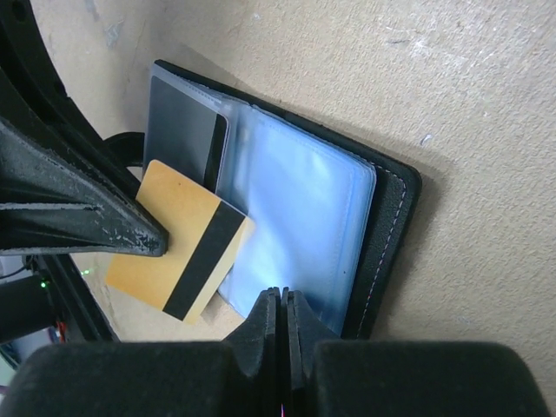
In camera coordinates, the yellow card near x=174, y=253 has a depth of 18.1 cm.
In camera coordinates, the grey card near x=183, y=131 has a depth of 17.4 cm.
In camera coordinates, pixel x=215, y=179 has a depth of 16.6 cm.
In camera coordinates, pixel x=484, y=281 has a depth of 10.5 cm.
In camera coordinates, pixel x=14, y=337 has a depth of 39.7 cm.
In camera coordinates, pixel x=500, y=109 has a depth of 9.4 cm.
